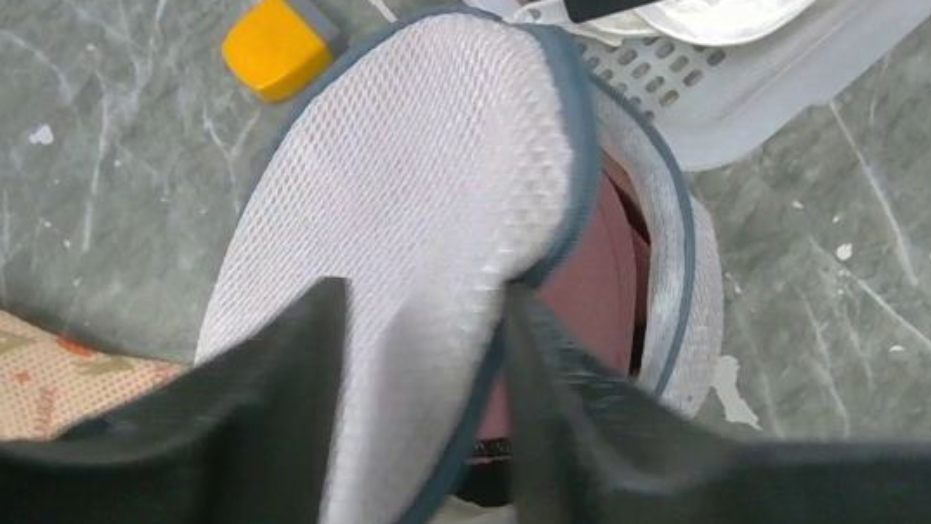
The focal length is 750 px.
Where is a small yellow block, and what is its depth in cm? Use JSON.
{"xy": [278, 42], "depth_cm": 36.6}
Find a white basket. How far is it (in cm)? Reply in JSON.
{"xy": [781, 106], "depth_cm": 25.1}
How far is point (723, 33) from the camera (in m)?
0.34
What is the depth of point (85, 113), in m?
0.39
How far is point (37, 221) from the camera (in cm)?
37.4
